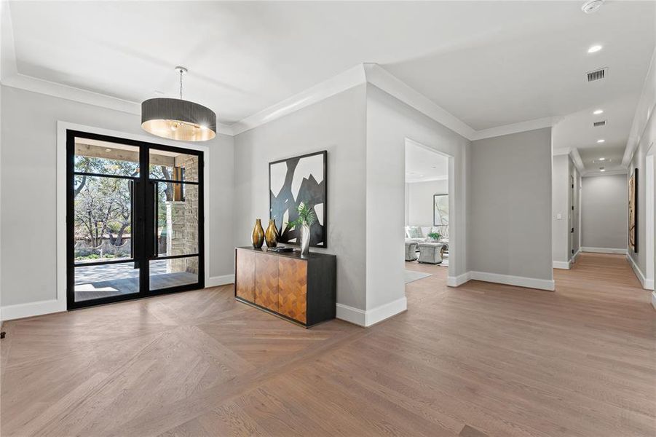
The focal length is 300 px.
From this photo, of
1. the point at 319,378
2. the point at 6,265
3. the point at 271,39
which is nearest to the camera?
the point at 319,378

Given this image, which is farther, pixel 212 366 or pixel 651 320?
pixel 651 320

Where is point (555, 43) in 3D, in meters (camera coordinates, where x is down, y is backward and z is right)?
(-1.65, -2.85, 2.14)

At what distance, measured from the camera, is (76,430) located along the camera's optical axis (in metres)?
1.71

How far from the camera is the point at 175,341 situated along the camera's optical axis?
2.91 m

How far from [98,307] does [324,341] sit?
125 inches

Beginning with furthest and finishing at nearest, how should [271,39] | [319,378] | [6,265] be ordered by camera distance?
[6,265] → [271,39] → [319,378]

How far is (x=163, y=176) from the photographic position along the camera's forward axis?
187 inches

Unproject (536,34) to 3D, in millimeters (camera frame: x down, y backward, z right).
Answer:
(-1650, -2719, 1869)

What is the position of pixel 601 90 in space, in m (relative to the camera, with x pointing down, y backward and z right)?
(-1.63, -3.86, 3.49)

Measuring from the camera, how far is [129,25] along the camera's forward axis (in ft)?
8.62

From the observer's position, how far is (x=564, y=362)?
8.29 ft

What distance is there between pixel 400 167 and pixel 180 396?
10.7 ft

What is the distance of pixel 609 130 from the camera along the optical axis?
5.56 meters

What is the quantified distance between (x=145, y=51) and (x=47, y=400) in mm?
3040

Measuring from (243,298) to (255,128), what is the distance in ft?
8.92

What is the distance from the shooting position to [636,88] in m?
3.82

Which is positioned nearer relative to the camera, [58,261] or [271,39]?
[271,39]

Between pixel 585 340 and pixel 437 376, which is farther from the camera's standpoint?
pixel 585 340

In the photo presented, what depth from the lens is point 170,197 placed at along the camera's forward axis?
481 centimetres

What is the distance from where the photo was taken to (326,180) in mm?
3732

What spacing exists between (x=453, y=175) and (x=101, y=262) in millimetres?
5561

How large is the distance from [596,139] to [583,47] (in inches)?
177
